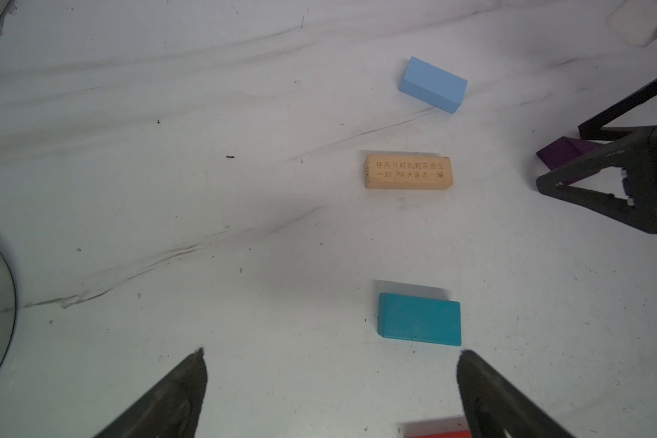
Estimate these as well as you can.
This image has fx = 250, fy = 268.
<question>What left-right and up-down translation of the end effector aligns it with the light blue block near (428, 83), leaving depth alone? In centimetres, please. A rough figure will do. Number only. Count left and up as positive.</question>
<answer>(-10, +9)</answer>
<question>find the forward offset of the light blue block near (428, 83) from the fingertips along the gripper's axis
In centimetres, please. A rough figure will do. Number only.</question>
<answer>20</answer>
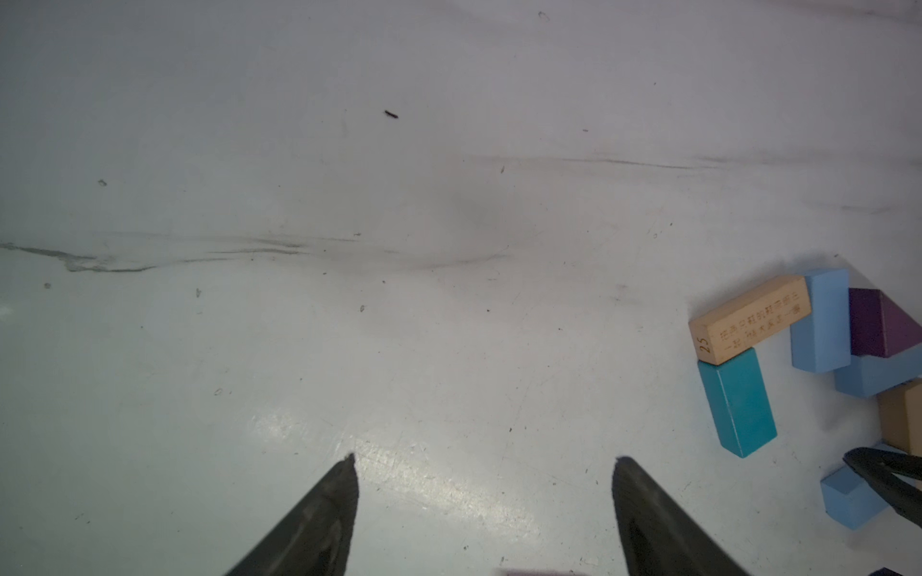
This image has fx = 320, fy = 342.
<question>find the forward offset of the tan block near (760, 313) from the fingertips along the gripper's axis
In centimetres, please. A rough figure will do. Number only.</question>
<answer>10</answer>
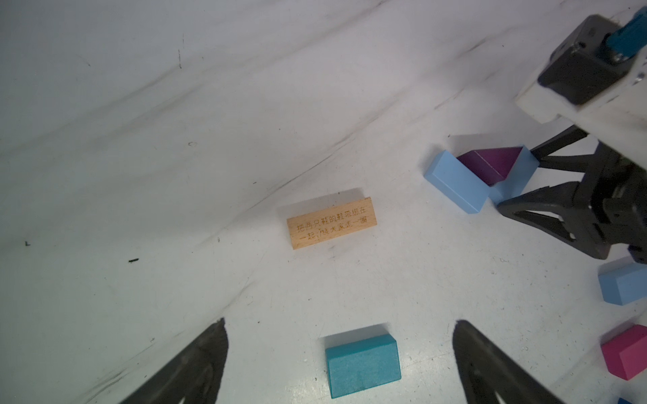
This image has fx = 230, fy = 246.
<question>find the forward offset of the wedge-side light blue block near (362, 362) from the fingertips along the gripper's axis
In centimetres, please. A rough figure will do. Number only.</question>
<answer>5</answer>
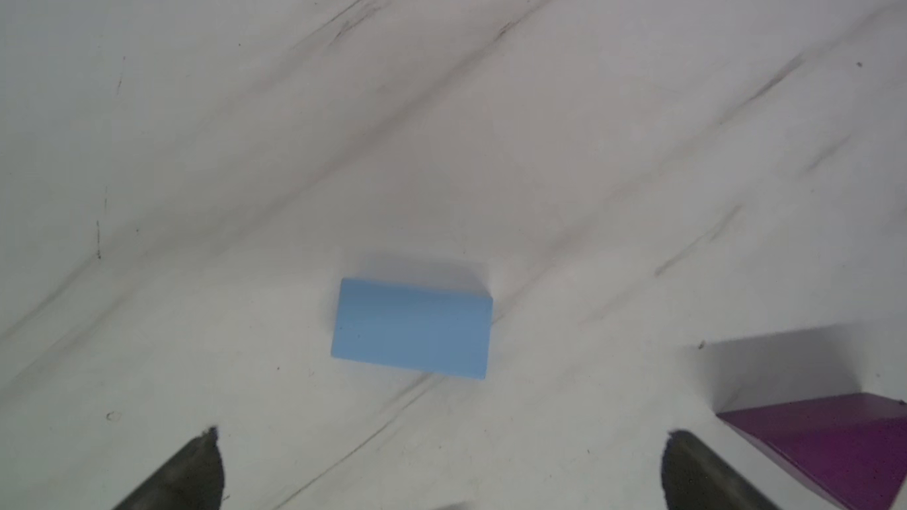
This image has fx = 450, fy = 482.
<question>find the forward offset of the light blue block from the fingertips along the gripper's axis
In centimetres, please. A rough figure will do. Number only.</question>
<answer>7</answer>
